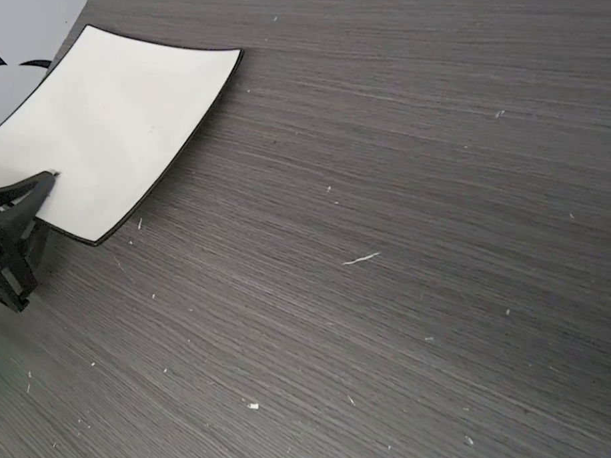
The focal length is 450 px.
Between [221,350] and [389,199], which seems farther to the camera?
[389,199]

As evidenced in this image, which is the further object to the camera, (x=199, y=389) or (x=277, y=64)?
(x=277, y=64)

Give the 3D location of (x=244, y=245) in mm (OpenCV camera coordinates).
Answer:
(-49, 12, 344)

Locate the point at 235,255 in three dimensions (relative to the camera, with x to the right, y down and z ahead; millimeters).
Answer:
(-56, 20, 342)

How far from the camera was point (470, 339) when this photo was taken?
291 mm

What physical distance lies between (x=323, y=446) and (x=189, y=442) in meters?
0.09

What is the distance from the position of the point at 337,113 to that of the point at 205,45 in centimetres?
16.1

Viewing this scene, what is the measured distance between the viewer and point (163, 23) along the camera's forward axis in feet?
1.53

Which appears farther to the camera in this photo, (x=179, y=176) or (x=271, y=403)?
(x=179, y=176)

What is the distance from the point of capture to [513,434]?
0.882 ft

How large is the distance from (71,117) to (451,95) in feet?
1.09

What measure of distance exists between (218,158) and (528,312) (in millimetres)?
236

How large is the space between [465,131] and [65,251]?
335 mm

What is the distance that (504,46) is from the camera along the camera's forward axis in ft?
1.19

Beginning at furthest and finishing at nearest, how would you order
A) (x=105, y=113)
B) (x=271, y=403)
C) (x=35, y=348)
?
(x=105, y=113), (x=35, y=348), (x=271, y=403)

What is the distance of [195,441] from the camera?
0.29 m

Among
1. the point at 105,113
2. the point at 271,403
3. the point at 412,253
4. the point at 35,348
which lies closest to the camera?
the point at 271,403

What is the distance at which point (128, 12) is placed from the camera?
49.0cm

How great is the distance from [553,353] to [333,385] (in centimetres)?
11.5

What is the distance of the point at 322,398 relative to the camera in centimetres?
29.1

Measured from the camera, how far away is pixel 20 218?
0.31m

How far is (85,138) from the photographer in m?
0.40

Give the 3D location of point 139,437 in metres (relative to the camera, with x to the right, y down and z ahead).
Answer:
(-0.119, 0.143, 0.301)
